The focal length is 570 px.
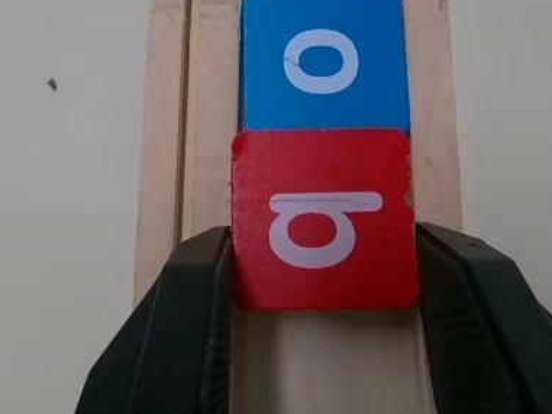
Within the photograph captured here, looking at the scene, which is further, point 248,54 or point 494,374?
point 248,54

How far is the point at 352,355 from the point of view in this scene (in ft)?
0.313

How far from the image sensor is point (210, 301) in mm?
73

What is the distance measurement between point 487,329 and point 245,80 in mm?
59

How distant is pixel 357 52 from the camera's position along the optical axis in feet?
0.339

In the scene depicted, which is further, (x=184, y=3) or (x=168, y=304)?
(x=184, y=3)

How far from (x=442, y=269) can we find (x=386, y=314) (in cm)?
1.6

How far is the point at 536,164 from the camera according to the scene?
0.363 feet

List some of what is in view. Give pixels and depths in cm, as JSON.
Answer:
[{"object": "tray", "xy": [170, 62], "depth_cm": 10.8}]

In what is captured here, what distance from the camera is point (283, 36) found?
10.4 cm

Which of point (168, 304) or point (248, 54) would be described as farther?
point (248, 54)

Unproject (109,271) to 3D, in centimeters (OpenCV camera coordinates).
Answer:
(-3.1, 1.2, 10.6)

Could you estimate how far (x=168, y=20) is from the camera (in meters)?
0.110

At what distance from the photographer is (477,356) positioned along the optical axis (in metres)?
0.071

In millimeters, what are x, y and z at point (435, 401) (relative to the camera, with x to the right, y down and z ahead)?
(25, 30, 90)

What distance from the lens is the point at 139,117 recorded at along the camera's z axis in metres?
0.111

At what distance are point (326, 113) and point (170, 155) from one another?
1.17 inches
